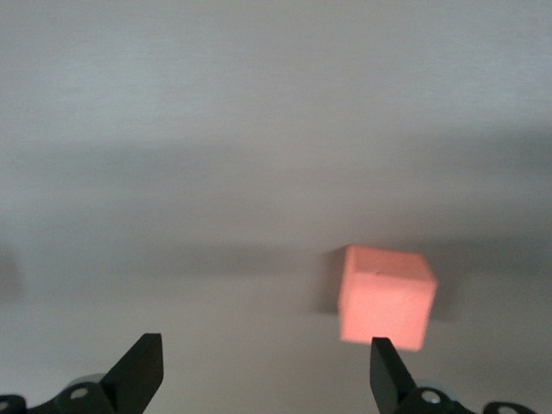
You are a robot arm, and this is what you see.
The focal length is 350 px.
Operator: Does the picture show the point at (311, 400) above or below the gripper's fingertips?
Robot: Below
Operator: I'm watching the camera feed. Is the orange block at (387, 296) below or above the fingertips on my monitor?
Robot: Above
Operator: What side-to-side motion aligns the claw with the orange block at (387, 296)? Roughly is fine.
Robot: 84 mm to the right
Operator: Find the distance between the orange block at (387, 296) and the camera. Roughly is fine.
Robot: About 266 mm
